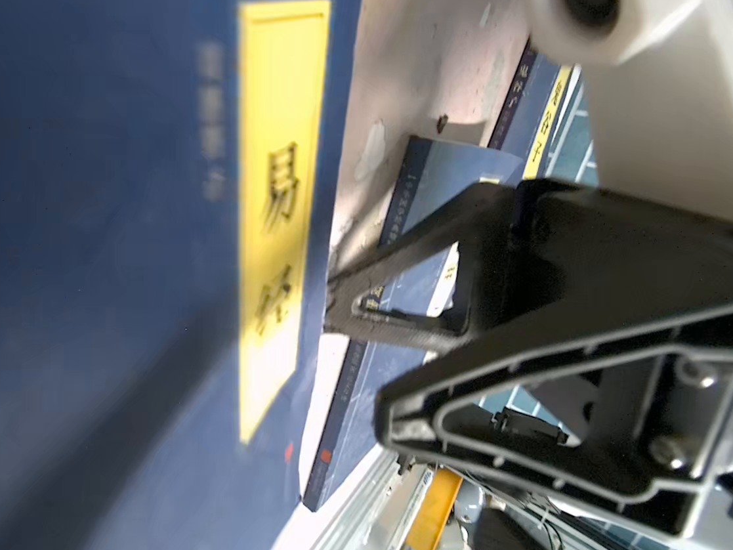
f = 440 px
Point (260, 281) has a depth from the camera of 110 mm.
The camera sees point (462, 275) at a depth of 172 mm.
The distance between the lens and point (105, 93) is 53 mm.
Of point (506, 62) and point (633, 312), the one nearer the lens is point (633, 312).
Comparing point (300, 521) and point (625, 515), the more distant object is point (300, 521).
